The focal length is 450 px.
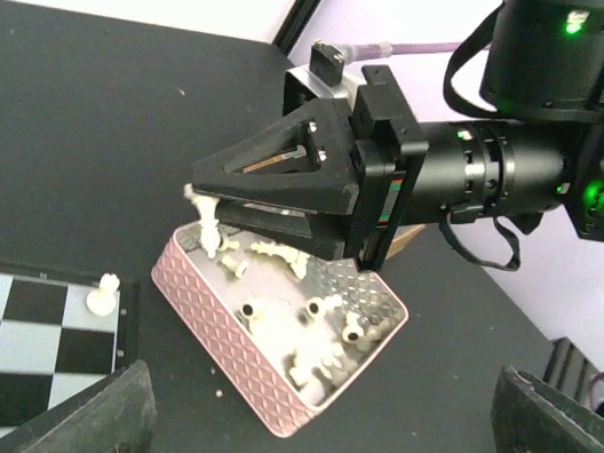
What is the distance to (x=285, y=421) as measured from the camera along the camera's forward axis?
31.3cm

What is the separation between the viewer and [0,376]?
247mm

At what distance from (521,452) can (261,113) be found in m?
0.600

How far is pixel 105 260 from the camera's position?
0.350 m

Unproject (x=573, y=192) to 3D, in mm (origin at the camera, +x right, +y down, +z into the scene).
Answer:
(148, -18, 237)

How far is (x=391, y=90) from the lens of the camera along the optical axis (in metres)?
0.207

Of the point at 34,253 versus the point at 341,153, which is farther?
the point at 34,253

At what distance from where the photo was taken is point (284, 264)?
45.0cm

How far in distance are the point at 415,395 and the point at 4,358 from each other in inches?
13.38

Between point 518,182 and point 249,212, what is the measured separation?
0.141 metres

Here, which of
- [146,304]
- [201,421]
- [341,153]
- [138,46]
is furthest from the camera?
[138,46]

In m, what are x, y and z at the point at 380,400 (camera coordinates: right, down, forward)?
(0.071, 0.158, 0.399)

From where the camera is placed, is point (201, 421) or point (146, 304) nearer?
point (201, 421)

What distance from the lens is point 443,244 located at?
0.674 m

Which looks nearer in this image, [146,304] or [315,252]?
[315,252]

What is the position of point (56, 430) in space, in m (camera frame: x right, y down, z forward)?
(-0.036, 0.030, 0.065)

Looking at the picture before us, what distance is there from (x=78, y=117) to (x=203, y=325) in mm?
249

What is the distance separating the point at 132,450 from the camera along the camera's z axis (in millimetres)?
87

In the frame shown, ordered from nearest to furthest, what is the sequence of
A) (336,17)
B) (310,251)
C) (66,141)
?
(310,251) < (66,141) < (336,17)

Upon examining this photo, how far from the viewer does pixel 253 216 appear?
234 mm

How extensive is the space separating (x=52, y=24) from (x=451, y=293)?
0.579 meters

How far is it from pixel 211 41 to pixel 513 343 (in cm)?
62.9

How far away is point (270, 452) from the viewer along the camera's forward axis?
31.4 cm
